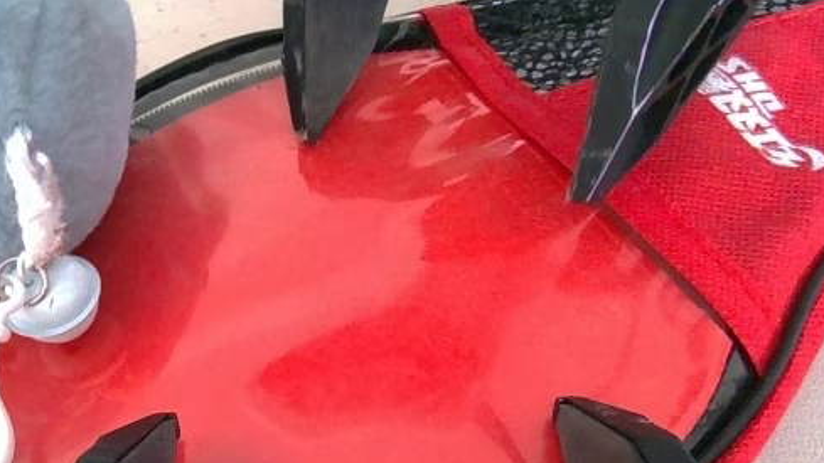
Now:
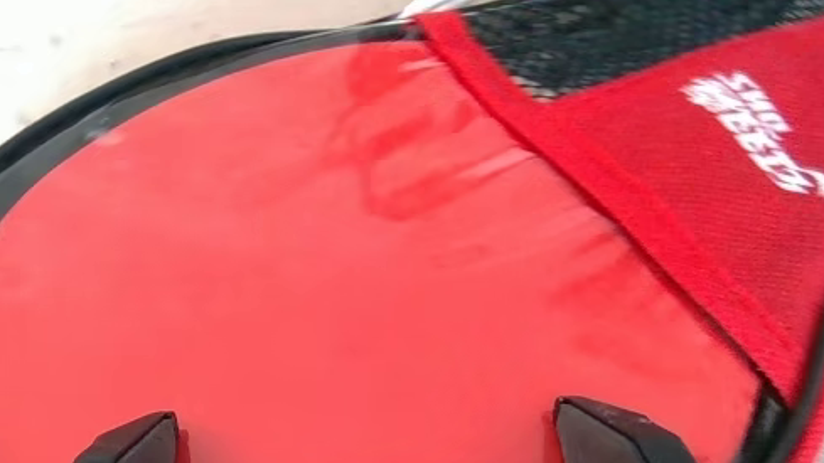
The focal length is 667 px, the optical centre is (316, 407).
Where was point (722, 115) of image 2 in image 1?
[713, 96]
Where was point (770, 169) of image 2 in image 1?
[762, 145]
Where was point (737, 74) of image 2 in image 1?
[732, 58]
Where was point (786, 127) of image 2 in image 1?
[780, 106]
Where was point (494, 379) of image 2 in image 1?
[482, 345]
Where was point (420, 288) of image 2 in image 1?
[414, 263]
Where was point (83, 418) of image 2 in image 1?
[98, 381]
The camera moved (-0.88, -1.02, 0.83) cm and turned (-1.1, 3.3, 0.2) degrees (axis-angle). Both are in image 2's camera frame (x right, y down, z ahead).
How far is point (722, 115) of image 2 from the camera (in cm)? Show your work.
In image 1: (713, 96)
Lens distortion: small
With the camera's turn undone = (713, 96) rotated by (1.1, -3.3, -0.2) degrees = (665, 89)
Disparity in x = 665 − 722 = -57 px
Pixels from centre = 665 − 316 = 349 px
Depth = (focal length × move right − pixels from centre × move ahead) / disparity = (667 × (-0.88) − 349 × 0.83) / (-57) = (-586.96 − 289.67) / (-57) = -876.63 / (-57) = 15.4 cm
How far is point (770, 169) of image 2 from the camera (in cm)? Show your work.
In image 1: (762, 145)
Lens distortion: small
With the camera's turn undone = (762, 145) rotated by (1.1, -3.3, -0.2) degrees = (711, 138)
Disparity in x = 711 − 770 = -59 px
Pixels from centre = 711 − 316 = 395 px
Depth = (focal length × move right − pixels from centre × move ahead) / disparity = (667 × (-0.88) − 395 × 0.83) / (-59) = (-586.96 − 327.85) / (-59) = -914.81 / (-59) = 15.5 cm
